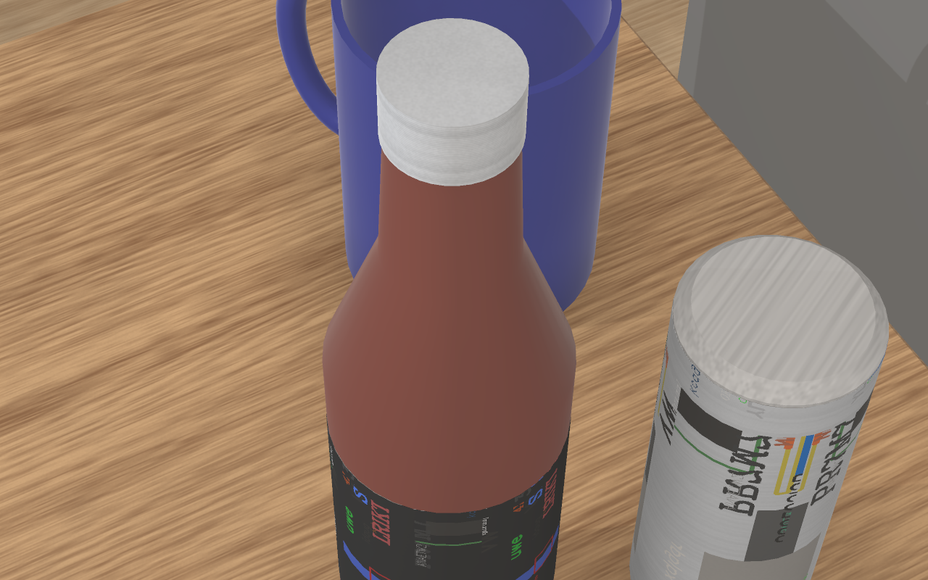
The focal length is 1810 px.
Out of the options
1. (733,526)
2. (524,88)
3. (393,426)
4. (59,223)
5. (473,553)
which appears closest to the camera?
(524,88)

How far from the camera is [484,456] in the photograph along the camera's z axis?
1.343 ft

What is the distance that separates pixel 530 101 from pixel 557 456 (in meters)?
0.123

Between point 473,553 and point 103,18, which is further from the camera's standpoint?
point 103,18

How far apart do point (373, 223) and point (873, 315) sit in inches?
7.39

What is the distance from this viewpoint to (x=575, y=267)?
597mm

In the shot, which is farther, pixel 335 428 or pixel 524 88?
pixel 335 428

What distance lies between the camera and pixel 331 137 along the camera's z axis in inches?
25.91

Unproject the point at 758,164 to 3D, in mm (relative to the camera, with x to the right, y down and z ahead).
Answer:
(147, -63, 901)

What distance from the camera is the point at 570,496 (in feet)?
1.852

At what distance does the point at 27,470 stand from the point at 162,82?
173 millimetres

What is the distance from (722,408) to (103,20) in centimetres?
35.2

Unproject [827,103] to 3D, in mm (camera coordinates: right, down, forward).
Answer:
(165, -85, 822)

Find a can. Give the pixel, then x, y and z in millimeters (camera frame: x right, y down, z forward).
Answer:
(756, 411), at (70, 29, 433)

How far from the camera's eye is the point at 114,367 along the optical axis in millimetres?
593

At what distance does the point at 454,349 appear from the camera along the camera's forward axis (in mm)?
393

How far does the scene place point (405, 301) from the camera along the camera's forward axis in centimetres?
38.9

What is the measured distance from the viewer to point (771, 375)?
42.9 centimetres
